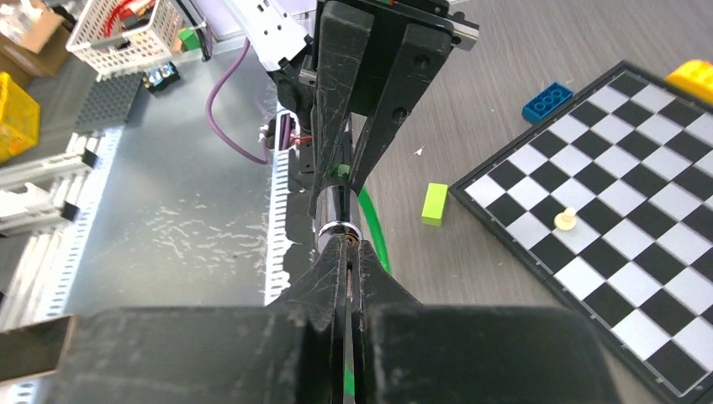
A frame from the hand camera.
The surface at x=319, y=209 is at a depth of 0.18 m.
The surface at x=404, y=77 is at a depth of 0.18 m.
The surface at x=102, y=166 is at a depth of 0.68 m.
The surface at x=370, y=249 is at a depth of 0.12 m.
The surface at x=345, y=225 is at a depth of 0.16 m.
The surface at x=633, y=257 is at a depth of 0.39 m.
